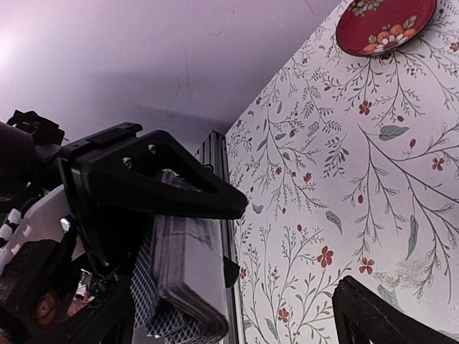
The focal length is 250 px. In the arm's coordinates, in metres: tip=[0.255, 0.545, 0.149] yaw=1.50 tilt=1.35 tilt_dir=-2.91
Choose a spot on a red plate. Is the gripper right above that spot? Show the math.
Red plate: pixel (374, 26)
Spot straight below the gripper: (234, 295)
Error right in the picture ≈ 0.158 m
Error up in the picture ≈ 0.277 m
Picture right, in the arm's axes = (cos(yaw), sin(yaw)) = (cos(1.50), sin(1.50)) = (0.071, 0.997)
Picture up, in the arm's axes = (-sin(yaw), cos(yaw)) = (-0.997, 0.071)
Move = error right × picture right + error up × picture up = 0.158 × (0.071, 0.997) + 0.277 × (-0.997, 0.071) = (-0.265, 0.177) m
Goal = tip + move = (0.255, 0.545) + (-0.265, 0.177) = (-0.010, 0.722) m
Distance to move = √((-0.265)² + 0.177²) = 0.319 m
Lined up (within 0.02 m)? 0.319 ≥ 0.02, so no
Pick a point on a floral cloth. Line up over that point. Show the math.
Floral cloth: pixel (343, 152)
Spot straight below the gripper: (234, 295)
Error right in the picture ≈ 0.023 m
Error up in the picture ≈ 0.153 m
Picture right, in the arm's axes = (cos(yaw), sin(yaw)) = (cos(1.50), sin(1.50)) = (0.071, 0.997)
Picture up, in the arm's axes = (-sin(yaw), cos(yaw)) = (-0.997, 0.071)
Move = error right × picture right + error up × picture up = 0.023 × (0.071, 0.997) + 0.153 × (-0.997, 0.071) = (-0.151, 0.034) m
Goal = tip + move = (0.255, 0.545) + (-0.151, 0.034) = (0.104, 0.579) m
Distance to move = √((-0.151)² + 0.034²) = 0.155 m
Lined up already (within 0.02 m)? 0.155 ≥ 0.02, so no
